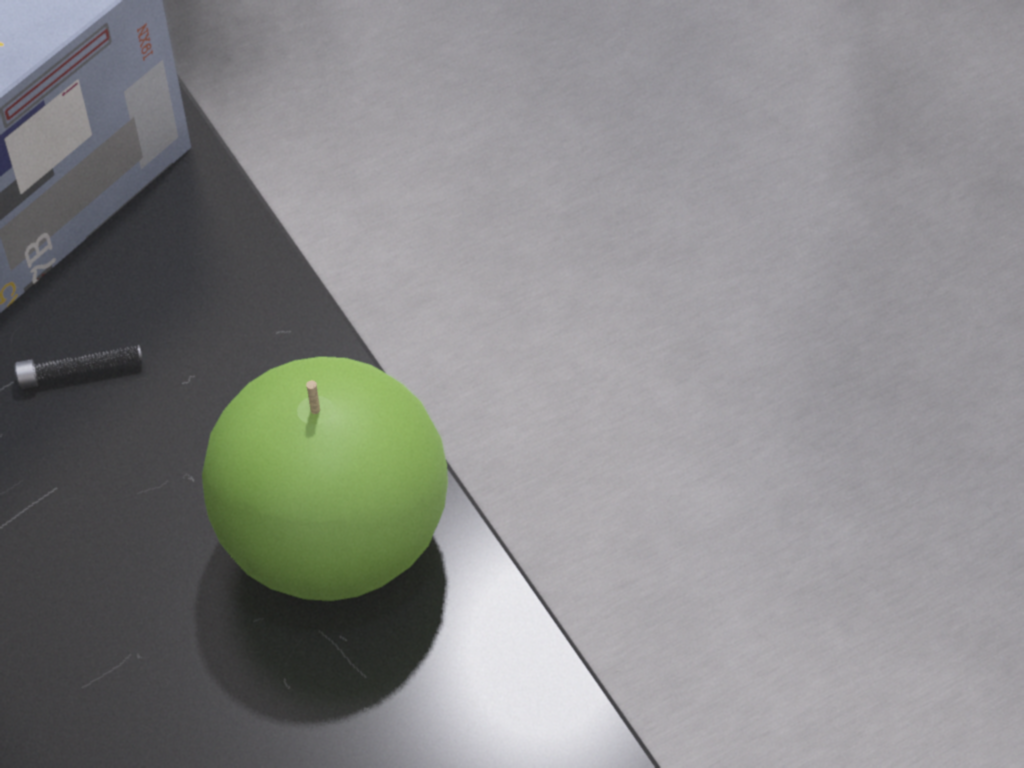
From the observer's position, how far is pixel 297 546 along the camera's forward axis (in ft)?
1.73

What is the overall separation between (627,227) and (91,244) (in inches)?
45.70

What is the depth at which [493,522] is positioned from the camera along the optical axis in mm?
1600

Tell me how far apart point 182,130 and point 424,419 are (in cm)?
16.3

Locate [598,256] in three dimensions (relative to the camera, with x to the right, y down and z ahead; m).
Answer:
(0.071, -0.104, 1.760)

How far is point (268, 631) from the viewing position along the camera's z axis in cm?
55.8

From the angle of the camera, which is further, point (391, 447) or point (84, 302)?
point (84, 302)

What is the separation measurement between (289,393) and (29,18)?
14.6 centimetres

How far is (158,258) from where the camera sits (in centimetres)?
63.9

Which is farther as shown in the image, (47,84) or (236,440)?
(47,84)

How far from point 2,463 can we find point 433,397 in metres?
1.08

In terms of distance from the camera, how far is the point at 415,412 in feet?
1.78

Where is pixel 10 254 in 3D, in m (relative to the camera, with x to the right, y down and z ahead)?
(-0.144, -0.037, 0.617)

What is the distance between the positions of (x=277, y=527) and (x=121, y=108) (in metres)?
0.16

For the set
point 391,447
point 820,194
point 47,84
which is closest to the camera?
point 391,447

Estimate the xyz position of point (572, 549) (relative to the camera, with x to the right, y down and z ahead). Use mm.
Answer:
(45, 122, 1583)

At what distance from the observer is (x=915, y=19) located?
1.93 metres

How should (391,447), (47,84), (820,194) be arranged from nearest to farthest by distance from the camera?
(391,447)
(47,84)
(820,194)

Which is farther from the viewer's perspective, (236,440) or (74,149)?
(74,149)

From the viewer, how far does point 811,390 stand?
65.76 inches

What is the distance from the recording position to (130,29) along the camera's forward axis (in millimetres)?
613

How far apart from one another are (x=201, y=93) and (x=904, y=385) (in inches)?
26.29

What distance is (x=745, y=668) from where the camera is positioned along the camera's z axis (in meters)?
1.52
